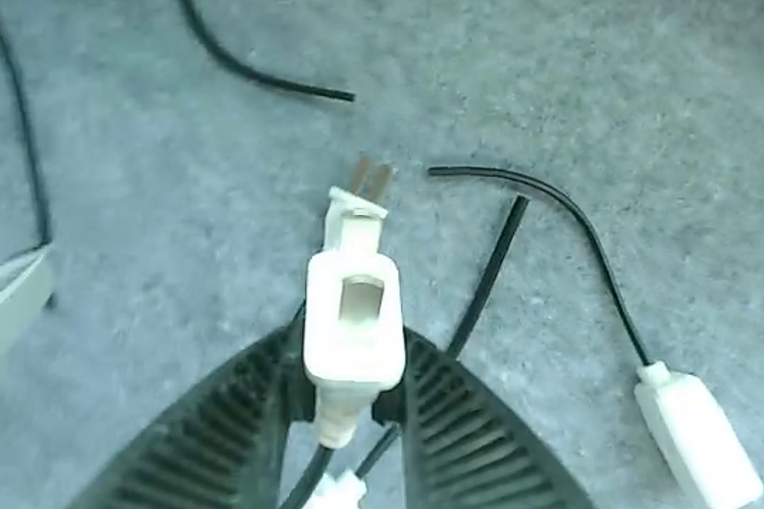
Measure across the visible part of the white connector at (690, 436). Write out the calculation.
True size ≈ 2.8 cm
Edges: (663, 452), (726, 418)
Apparent size = √((726 - 663)² + (452 - 418)²) = 72 px
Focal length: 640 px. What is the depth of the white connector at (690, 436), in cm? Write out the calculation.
Depth = focal length · true size / apparent size = 640 · 2.8 / 72 = 24.9 cm
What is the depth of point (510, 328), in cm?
25.7
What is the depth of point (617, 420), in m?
0.260
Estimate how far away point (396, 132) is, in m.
0.254
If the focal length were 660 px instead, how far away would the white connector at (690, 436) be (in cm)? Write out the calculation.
Depth = focal length · true size / apparent size = 660 · 2.8 / 72 = 25.7 cm
